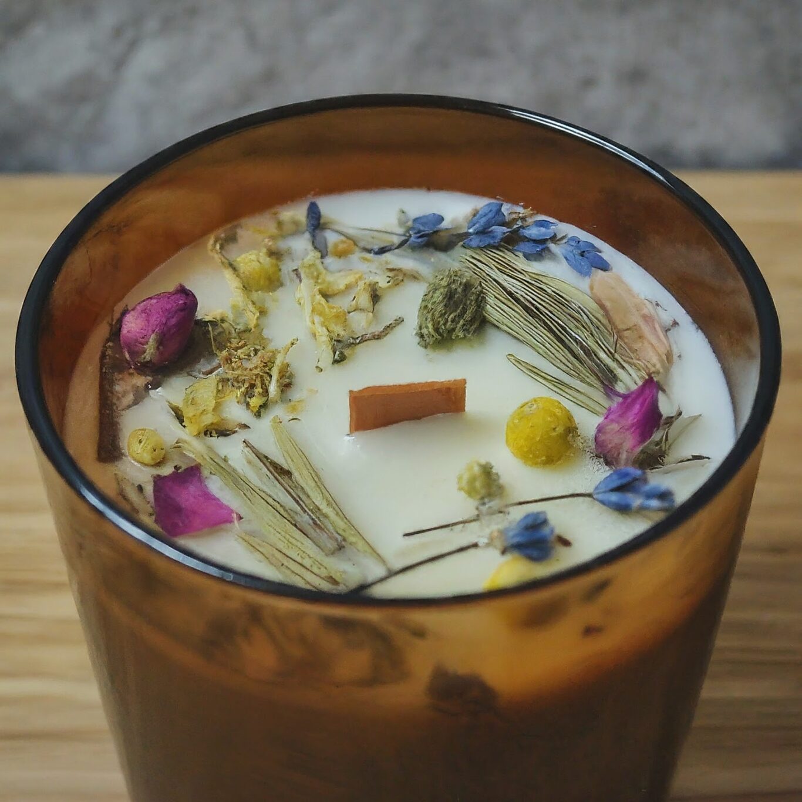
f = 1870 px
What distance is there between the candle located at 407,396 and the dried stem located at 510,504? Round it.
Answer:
approx. 2 centimetres
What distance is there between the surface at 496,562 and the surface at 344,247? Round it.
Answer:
approx. 7 centimetres
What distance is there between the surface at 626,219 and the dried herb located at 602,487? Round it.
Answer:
approx. 5 centimetres
